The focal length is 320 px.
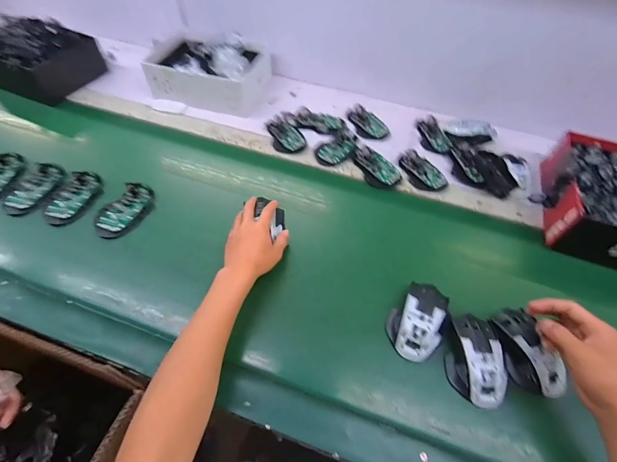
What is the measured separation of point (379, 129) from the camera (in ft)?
2.380

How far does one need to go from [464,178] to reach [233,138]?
19.26 inches

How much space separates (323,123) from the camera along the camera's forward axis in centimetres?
73.7

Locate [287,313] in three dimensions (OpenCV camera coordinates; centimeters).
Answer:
(-4.2, 16.0, 63.3)

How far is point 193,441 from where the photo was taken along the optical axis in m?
0.317

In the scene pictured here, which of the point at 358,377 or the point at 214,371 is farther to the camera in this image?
the point at 358,377

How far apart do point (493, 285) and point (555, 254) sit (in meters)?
0.118

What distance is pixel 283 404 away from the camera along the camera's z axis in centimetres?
42.2

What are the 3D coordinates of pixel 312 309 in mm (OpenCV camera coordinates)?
(8, 157, 646)

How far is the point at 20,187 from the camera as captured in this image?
0.591 meters

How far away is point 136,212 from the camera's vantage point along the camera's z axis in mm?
570

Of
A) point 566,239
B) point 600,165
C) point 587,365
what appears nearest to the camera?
point 587,365

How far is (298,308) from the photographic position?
0.642 meters

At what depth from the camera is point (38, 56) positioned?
0.687 meters

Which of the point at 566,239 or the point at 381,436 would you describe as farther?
the point at 566,239

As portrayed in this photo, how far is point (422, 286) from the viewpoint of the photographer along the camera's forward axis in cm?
49.8

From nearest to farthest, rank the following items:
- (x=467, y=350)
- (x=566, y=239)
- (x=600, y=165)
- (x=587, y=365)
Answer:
(x=587, y=365), (x=467, y=350), (x=566, y=239), (x=600, y=165)

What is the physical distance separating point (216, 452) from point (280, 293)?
0.604 meters

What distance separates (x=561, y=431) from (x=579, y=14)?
1.032 metres

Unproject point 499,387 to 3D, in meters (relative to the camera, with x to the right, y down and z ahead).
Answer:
(0.246, 0.202, 0.418)

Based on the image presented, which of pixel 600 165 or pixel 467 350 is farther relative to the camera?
pixel 600 165

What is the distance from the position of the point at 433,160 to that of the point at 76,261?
69.9cm

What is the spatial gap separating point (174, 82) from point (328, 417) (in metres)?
0.727
